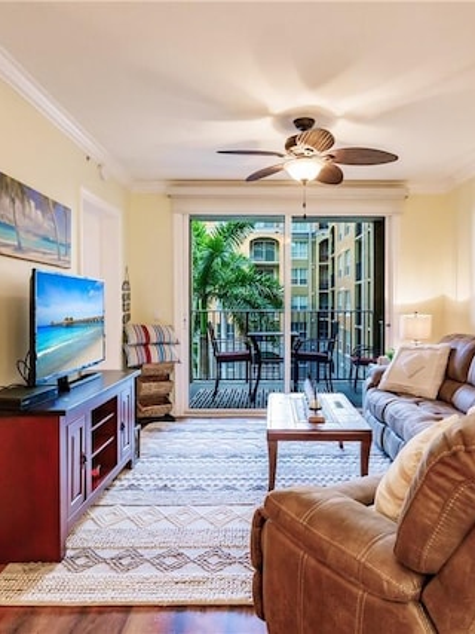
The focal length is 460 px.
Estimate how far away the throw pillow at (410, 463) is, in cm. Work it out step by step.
Edge pixels: (453, 414), (390, 519)
Physical size ≈ 37.8 cm
Size in the image = sqrt((453 - 390)^2 + (519 - 414)^2) = 122 px
Distance from the camera = focal length * physical size / size in the image = 460 * 37.8 / 122 = 142.5 cm
